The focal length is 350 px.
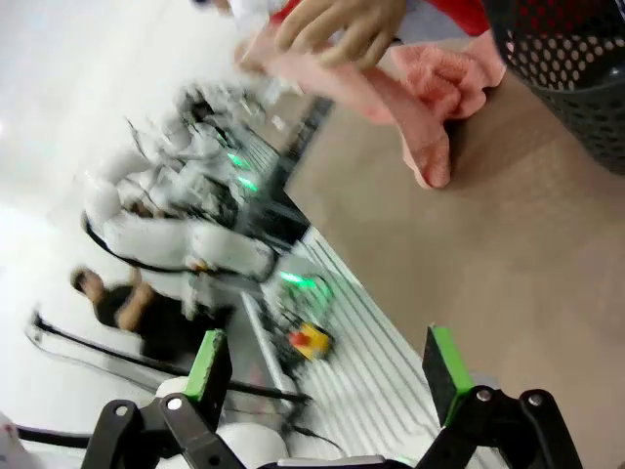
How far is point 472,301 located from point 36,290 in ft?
10.330

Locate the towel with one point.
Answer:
(411, 98)

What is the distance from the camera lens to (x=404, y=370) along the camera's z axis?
2.231 ft

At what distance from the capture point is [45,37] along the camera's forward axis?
2.383m

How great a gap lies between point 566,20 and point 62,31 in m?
4.024

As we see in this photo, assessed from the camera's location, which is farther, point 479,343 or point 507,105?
point 507,105

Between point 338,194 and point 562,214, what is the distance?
58.7 centimetres

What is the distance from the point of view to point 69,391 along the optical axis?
5.646ft

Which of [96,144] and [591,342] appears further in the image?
[96,144]

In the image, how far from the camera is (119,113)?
123.34 inches

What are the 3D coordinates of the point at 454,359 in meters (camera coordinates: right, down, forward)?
(0.048, 0.040, 0.110)

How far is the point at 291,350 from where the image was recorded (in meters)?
1.045

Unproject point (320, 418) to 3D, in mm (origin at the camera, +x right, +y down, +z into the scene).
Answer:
(18, 460, 838)

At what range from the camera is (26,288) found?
7.291 feet

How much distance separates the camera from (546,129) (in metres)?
0.433

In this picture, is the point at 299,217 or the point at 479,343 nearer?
the point at 479,343

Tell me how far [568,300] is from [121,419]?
441 mm

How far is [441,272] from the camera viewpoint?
1.736 ft
